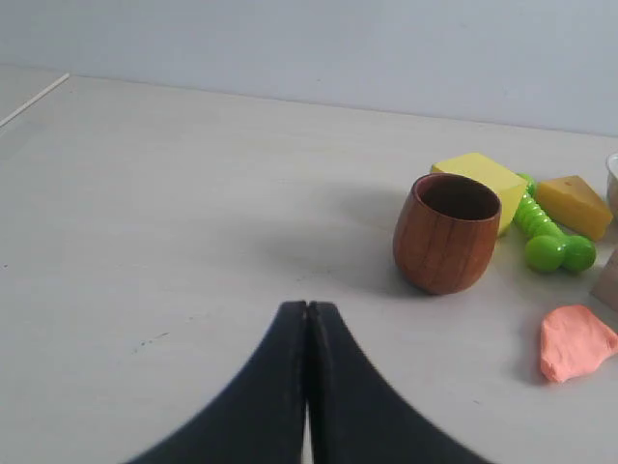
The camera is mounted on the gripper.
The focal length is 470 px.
**Question:** Tell me the distance between the camera and point (x=273, y=272). (in cm) A rough figure will do.
**Answer:** 38 cm

**Question:** For point (x=252, y=238) and point (x=230, y=409), which is farther from the camera?
**Answer:** Point (x=252, y=238)

**Question:** How far is point (x=503, y=186) located from point (x=273, y=272) (cm)? A rough figure will do.
**Answer:** 21 cm

**Question:** Estimate depth: point (x=157, y=316). (in cm) A rough figure will do.
**Answer:** 33 cm

**Question:** Point (x=456, y=57) and point (x=503, y=186): which is further from the camera?
**Answer:** Point (x=456, y=57)

**Question:** Estimate the distance from the camera to point (x=377, y=440). (in cm) A rough figure will do.
**Answer:** 6 cm

**Question:** Calculate the distance from point (x=377, y=440) to point (x=252, y=238). (in cm) A rough figure will do.
**Answer:** 35 cm

